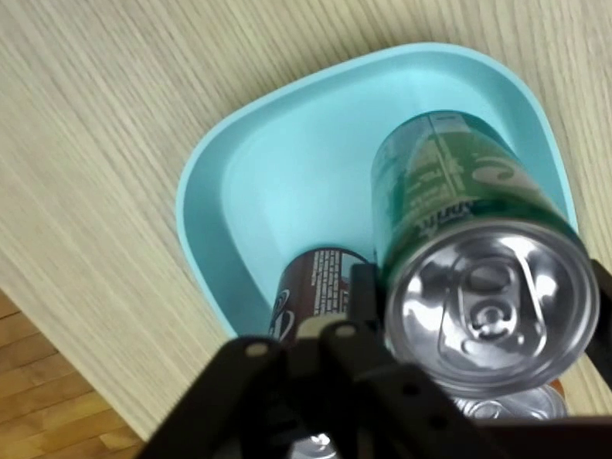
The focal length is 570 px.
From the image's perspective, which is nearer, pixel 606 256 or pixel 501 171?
pixel 501 171

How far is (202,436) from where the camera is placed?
0.094m

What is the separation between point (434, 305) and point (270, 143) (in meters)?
0.160

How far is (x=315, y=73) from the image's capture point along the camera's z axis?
0.814 feet

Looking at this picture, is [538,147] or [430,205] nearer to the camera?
[430,205]

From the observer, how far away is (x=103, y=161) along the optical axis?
29.4 cm

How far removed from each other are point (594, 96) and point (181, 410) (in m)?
0.250

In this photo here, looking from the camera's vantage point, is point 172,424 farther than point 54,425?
No

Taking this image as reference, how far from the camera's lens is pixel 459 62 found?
0.249 m

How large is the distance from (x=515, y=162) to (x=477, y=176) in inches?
0.80

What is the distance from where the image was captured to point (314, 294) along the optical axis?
10.75 inches

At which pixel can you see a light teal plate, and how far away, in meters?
[289, 186], 0.291 meters

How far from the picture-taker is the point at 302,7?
0.259 meters

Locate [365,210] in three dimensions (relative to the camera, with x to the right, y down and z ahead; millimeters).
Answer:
(32, -10, 294)

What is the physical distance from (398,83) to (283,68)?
5.4cm

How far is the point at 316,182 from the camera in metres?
0.289

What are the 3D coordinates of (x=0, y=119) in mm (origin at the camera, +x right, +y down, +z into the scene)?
(-144, -52, 290)

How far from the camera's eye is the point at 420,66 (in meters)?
0.259

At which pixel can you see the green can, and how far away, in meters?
[451, 163], 0.169 meters

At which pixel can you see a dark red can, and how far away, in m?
(316, 282), 0.280 m
